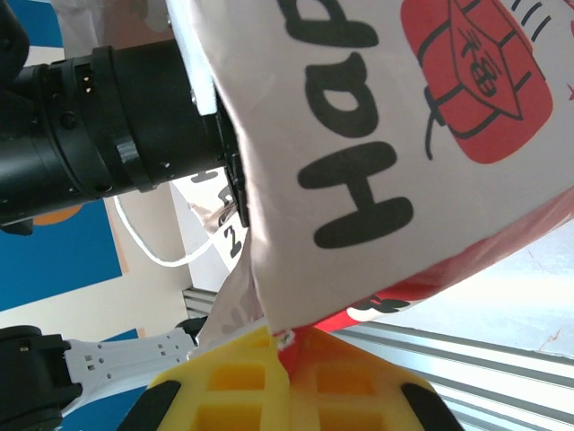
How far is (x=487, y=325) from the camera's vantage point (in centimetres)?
29.2

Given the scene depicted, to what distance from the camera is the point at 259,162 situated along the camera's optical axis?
0.062 meters

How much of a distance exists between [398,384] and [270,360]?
2.5 cm

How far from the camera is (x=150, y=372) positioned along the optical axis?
0.433 m

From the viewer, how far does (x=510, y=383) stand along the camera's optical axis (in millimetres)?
287

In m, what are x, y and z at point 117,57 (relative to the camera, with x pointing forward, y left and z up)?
(0.133, 0.064, 0.060)

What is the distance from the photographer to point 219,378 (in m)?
0.069

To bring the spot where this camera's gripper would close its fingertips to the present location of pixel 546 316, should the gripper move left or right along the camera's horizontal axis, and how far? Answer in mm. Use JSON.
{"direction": "right", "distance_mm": 191}

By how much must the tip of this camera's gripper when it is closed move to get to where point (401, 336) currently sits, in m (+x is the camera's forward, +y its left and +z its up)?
(0.272, -0.120, -0.092)

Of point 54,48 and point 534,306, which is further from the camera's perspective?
point 54,48

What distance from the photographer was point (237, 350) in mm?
75

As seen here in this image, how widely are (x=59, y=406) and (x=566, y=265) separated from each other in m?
0.436

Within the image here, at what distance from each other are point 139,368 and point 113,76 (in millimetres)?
388

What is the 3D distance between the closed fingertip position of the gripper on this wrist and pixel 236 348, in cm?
2.2

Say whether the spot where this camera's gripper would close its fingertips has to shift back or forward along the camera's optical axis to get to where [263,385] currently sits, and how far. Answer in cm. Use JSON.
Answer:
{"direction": "back", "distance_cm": 2.3}

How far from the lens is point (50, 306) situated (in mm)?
710

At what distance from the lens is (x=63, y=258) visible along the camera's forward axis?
0.730 meters

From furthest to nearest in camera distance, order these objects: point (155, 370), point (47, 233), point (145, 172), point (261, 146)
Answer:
point (47, 233), point (155, 370), point (145, 172), point (261, 146)

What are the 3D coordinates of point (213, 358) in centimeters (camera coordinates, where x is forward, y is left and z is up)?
(7.2, 1.5, -2.9)

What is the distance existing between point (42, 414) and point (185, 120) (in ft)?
1.042

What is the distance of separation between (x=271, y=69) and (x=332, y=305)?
4.4 centimetres

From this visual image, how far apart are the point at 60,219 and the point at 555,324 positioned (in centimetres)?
82.8

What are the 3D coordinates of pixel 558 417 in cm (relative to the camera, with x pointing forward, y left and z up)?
(26.5, -20.7, -15.2)

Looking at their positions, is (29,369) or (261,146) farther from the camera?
(29,369)

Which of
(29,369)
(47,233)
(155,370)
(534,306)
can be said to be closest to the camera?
(534,306)

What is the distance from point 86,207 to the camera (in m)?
0.766

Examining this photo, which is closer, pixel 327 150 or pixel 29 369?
pixel 327 150
